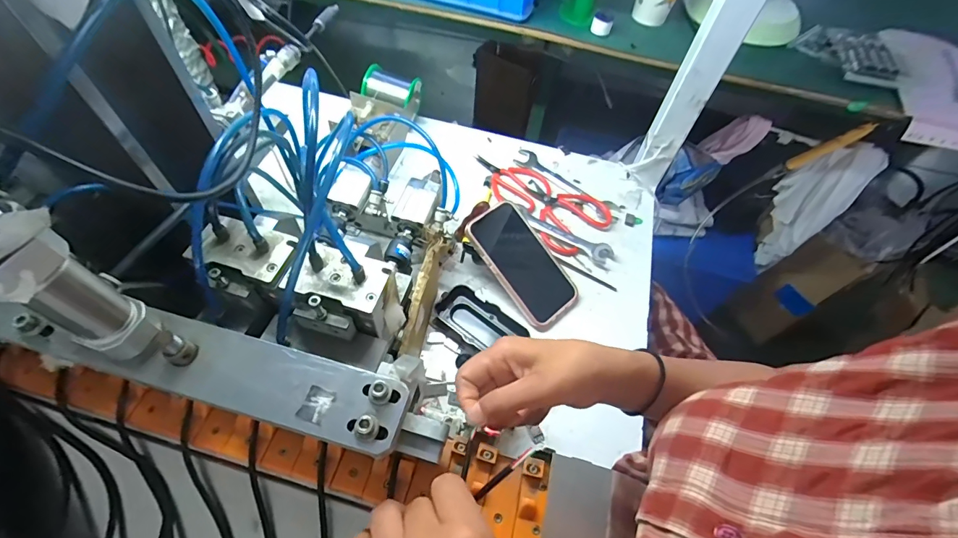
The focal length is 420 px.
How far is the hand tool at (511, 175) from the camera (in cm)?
61.6
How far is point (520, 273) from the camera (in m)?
0.498
